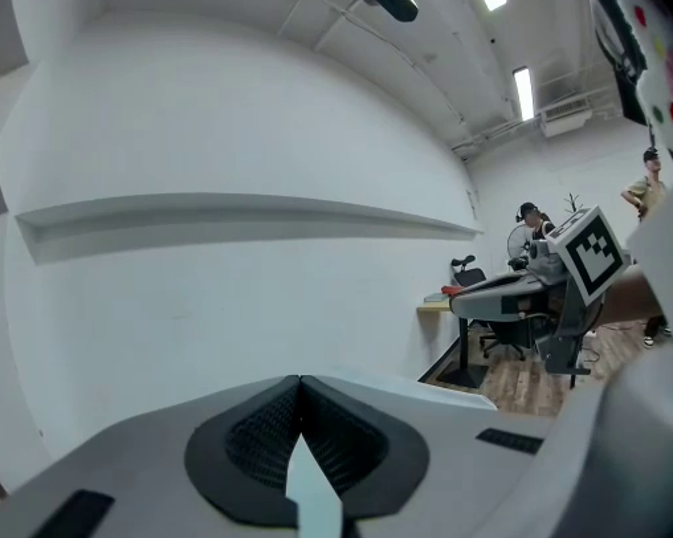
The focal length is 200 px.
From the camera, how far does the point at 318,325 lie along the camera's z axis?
101.1 centimetres

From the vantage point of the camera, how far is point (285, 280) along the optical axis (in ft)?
3.040

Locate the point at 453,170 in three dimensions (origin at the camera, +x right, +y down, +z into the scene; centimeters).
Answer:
(172.2, -141.4, 261.5)

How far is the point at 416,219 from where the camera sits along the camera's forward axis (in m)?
1.702

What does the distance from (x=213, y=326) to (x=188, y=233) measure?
0.397 meters

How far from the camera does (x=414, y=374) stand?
4.977 ft

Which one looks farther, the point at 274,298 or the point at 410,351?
the point at 410,351

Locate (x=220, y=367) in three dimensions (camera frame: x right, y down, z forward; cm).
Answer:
(-46.2, 40.7, 67.0)

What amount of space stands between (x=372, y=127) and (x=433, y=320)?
1.745m

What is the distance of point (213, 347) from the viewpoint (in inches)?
26.35

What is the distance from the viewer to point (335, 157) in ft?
3.651

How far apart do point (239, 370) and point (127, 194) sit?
0.819 metres

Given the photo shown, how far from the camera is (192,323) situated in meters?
0.633

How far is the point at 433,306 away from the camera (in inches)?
60.82

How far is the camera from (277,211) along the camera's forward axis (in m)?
0.935

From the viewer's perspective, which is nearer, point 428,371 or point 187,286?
point 187,286

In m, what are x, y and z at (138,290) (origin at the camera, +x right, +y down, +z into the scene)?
(-0.719, 0.074, 0.514)

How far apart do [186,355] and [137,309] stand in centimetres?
26.1

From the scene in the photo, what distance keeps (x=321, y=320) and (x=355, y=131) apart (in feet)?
4.273

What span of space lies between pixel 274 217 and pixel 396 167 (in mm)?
1184

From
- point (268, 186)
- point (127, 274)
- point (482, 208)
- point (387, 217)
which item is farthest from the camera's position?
point (482, 208)

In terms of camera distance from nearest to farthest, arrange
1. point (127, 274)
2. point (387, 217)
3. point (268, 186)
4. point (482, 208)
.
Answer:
point (127, 274)
point (268, 186)
point (387, 217)
point (482, 208)

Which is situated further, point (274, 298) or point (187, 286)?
point (274, 298)
